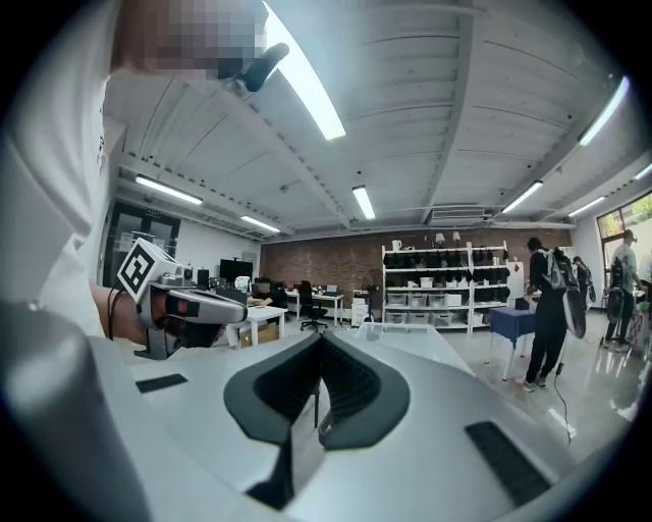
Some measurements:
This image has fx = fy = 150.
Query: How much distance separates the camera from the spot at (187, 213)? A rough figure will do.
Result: 11 feet
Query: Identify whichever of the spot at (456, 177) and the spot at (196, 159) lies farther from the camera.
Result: the spot at (456, 177)
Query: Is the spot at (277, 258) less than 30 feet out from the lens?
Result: yes
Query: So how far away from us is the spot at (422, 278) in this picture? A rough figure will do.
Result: 10 feet
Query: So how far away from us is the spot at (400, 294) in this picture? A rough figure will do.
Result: 11 feet
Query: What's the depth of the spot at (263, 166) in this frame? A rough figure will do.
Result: 7 feet
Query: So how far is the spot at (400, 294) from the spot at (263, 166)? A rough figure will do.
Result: 12 feet
